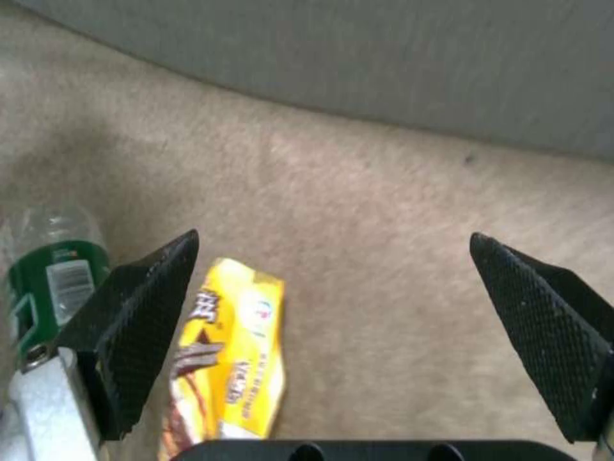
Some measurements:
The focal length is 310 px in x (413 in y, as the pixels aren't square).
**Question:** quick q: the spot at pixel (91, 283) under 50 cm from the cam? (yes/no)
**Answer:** yes

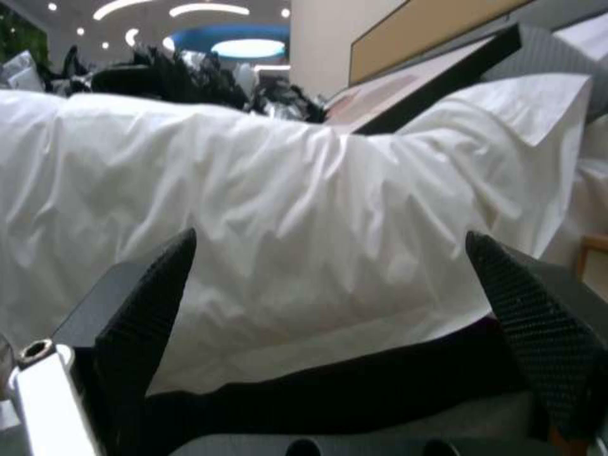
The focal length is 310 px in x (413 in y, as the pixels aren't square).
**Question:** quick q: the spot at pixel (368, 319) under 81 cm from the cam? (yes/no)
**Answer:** yes

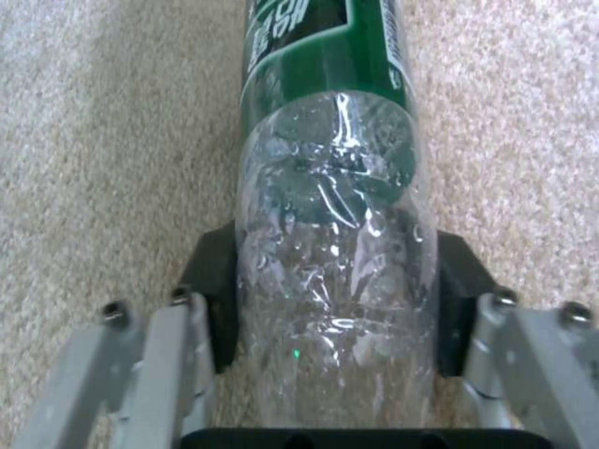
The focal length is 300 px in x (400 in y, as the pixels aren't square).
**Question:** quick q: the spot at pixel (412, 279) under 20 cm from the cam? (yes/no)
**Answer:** yes

